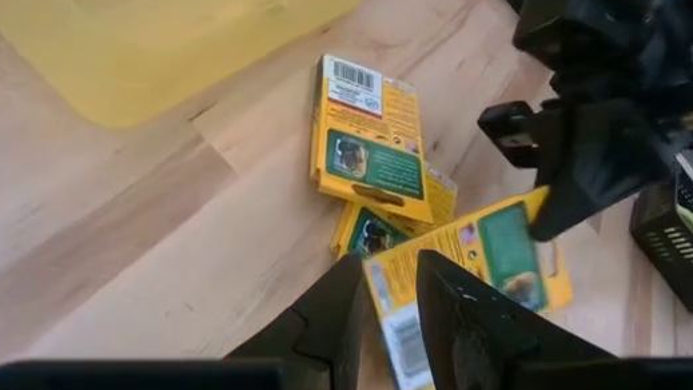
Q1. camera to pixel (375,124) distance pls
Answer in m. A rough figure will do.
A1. Approximately 0.27 m

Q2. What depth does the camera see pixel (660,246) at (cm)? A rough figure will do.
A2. Approximately 45 cm

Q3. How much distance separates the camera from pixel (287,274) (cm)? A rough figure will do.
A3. Approximately 22 cm

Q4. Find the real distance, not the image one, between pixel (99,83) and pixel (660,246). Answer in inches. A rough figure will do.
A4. Approximately 21 in

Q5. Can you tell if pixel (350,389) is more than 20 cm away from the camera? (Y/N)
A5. N

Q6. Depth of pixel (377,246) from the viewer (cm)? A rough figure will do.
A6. Approximately 24 cm

